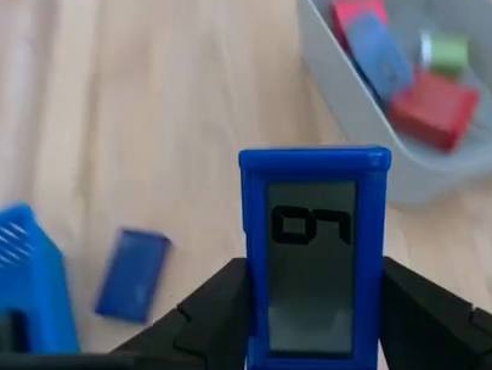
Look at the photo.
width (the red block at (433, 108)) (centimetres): 5
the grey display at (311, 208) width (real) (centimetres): 2
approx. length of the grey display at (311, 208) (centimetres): 4
